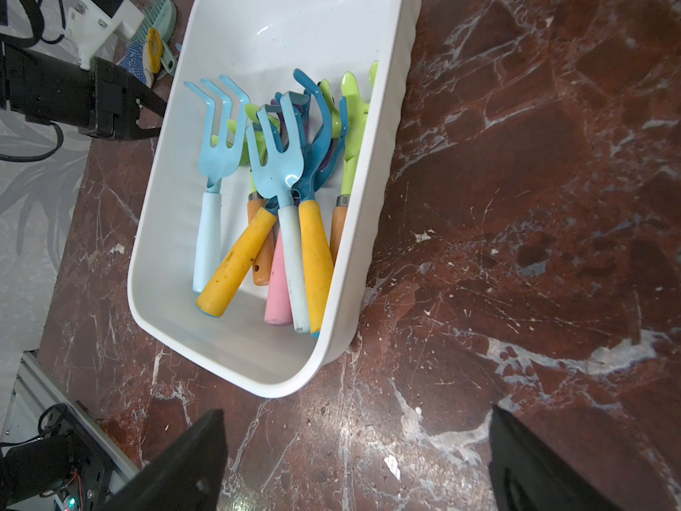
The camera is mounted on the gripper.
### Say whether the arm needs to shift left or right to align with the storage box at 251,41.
left

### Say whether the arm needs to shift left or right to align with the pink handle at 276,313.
left

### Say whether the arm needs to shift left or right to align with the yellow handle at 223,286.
left

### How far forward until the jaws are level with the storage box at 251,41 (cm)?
approx. 35 cm

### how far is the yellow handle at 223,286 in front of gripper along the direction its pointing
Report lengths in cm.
approx. 15 cm

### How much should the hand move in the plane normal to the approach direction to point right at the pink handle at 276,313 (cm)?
left 7 cm, then down 6 cm

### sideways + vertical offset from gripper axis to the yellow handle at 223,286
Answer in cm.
left 12 cm, then down 5 cm

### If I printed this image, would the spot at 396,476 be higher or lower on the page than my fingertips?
lower

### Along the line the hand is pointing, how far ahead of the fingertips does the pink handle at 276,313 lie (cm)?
approx. 14 cm

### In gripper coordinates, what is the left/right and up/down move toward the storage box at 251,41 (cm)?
left 13 cm, then up 15 cm

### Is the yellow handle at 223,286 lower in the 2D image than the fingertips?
no

